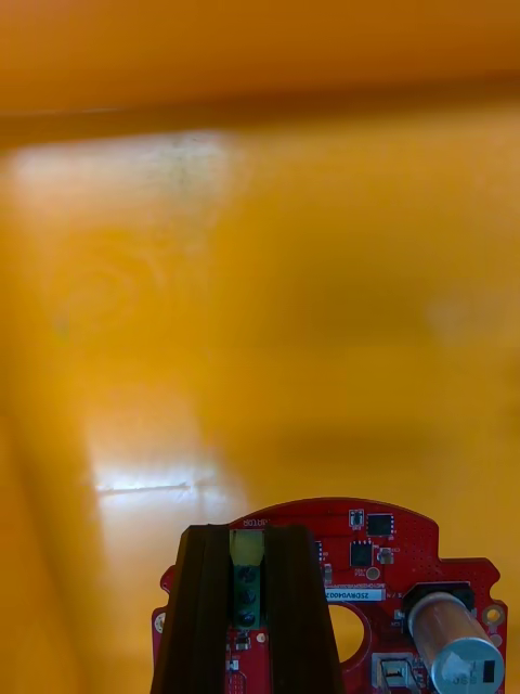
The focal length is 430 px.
Input: Please determine whether the point at <473, 363> is closer to the camera than the point at <434, 654>. Format: JSON
Output: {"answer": false}
Input: From the camera's point of view, which is nearer: the round red circuit board located at <369, 564> or the point at <26, 347>? Format: JSON
Output: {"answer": "round red circuit board located at <369, 564>"}
Input: Range to the point at <429, 652>, in millimetres? A rough figure will do. Format: JSON
Output: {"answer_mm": 107}
Input: I'd like to know how much farther the point at <96, 596> is than the point at <18, 258> from where the camera is. Answer in millimetres. A rough figure will do. Format: JSON
Output: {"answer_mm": 47}
Input: The point at <340, 153> is how far from the camera, in millimetres? A rough figure will do. Format: JSON
Output: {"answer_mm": 130}
